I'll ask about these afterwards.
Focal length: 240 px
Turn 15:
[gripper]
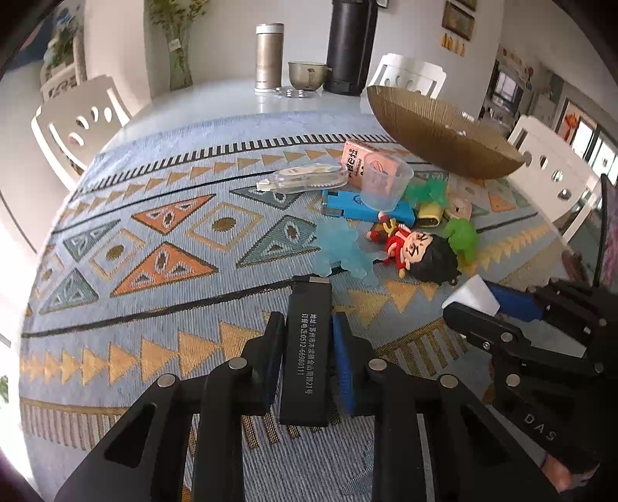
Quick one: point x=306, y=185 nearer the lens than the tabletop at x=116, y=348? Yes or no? no
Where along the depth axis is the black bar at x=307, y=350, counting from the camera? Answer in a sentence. In camera coordinates, the black bar at x=307, y=350 has a depth of 107 mm.
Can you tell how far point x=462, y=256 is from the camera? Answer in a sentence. Point x=462, y=256 is at a depth of 172 mm.
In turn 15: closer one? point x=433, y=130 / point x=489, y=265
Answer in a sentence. Of point x=433, y=130 and point x=489, y=265, nearest the camera position is point x=489, y=265.
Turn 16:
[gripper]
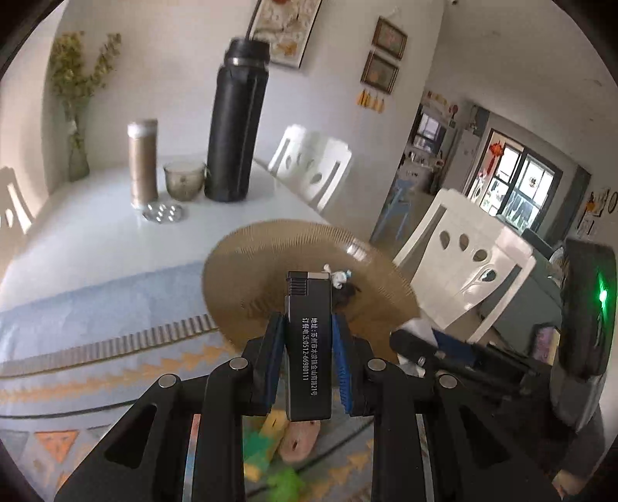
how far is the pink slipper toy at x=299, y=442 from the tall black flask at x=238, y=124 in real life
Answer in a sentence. As the crow flies, the tall black flask at x=238, y=124 to the pink slipper toy at x=299, y=442 is 517 mm.
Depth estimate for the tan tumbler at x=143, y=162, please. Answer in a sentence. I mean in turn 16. The z-distance from the camera to the tan tumbler at x=143, y=162 is 382 mm.
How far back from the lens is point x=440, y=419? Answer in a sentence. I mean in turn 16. The depth of point x=440, y=419 is 51 mm.
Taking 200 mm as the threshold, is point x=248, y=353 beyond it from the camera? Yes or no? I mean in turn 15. no
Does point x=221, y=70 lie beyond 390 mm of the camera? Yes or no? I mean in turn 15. yes
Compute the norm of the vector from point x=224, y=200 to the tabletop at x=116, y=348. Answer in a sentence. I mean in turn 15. The distance of point x=224, y=200 from the tabletop at x=116, y=348 is about 145 mm.
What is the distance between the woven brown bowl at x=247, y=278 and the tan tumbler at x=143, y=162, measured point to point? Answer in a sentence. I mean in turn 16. The woven brown bowl at x=247, y=278 and the tan tumbler at x=143, y=162 sit about 354 mm from each other.
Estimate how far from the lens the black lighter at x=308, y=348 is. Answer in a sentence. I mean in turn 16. Along the camera's viewing axis, the black lighter at x=308, y=348 is 110 mm out.
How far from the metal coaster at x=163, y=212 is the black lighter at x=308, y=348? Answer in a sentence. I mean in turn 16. The estimated distance from the metal coaster at x=163, y=212 to the black lighter at x=308, y=348 is 462 mm.
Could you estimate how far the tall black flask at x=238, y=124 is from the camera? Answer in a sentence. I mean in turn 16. Measured from the camera, the tall black flask at x=238, y=124 is 408 mm away.
